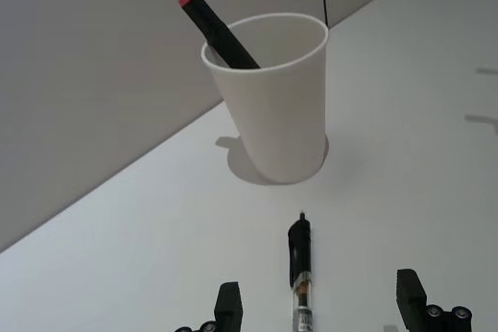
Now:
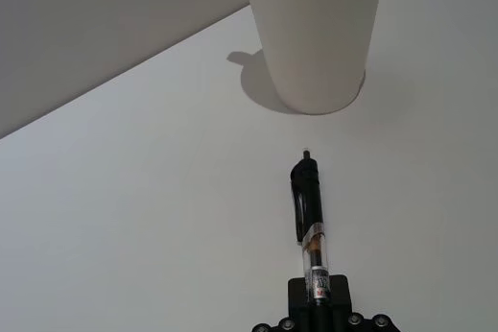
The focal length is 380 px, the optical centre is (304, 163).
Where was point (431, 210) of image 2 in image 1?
[388, 253]
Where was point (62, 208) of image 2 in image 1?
[89, 285]
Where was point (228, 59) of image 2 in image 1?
[217, 143]
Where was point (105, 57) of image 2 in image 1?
[114, 154]
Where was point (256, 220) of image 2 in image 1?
[248, 277]
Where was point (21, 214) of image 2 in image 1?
[55, 294]
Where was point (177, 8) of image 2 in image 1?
[171, 107]
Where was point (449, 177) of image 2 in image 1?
[401, 224]
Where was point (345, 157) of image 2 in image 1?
[317, 217]
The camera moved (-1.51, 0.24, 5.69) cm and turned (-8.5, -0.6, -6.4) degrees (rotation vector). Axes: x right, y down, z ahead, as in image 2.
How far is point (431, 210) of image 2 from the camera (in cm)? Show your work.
In image 1: (388, 253)
Lens distortion: small
Corrected for the turn = (388, 253) rotated by (8.5, 0.6, 6.4) degrees = (383, 204)
Disparity in x = 383 - 431 = -48 px
Pixels from centre = 383 - 304 = 79 px
Depth = (focal length × move right - pixels from centre × move ahead) / disparity = (380 × (-1.51) - 79 × 5.69) / (-48) = (-573.8 - 449.51) / (-48) = -1023.31 / (-48) = 21.3 cm
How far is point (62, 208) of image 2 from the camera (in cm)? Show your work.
In image 1: (89, 285)
Lens distortion: small
Corrected for the turn = (89, 285) rotated by (8.5, 0.6, 6.4) degrees = (92, 202)
Disparity in x = 92 - 62 = 30 px
Pixels from centre = 92 - 304 = -212 px
Depth = (focal length × move right - pixels from centre × move ahead) / disparity = (380 × (-1.51) - (-212) × 5.69) / 30 = (-573.8 - (-1206.28)) / 30 = 632.48 / 30 = 21.1 cm
